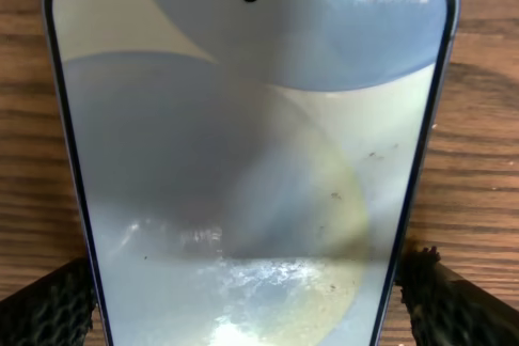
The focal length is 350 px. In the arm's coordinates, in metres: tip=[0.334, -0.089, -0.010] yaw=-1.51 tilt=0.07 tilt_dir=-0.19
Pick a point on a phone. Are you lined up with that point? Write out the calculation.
Phone: at (250, 72)
Where the gripper would land: (236, 277)
Gap right in the image: about 0.002 m
Gap up in the image: about 0.057 m
Image right, in the arm's axes = (cos(yaw), sin(yaw)) = (cos(-1.51), sin(-1.51)) = (0.061, -0.998)
Image up, in the arm's axes = (-sin(yaw), cos(yaw)) = (0.998, 0.061)
Move = gap right * image right + gap up * image up = 0.002 * (0.061, -0.998) + 0.057 * (0.998, 0.061) = (0.057, 0.001) m
New position = tip + move = (0.334, -0.089) + (0.057, 0.001) = (0.391, -0.088) m
Length of the move = sqrt(0.057^2 + 0.001^2) = 0.057 m
Lined up (within 0.02 m)? 0.057 >= 0.02, so no
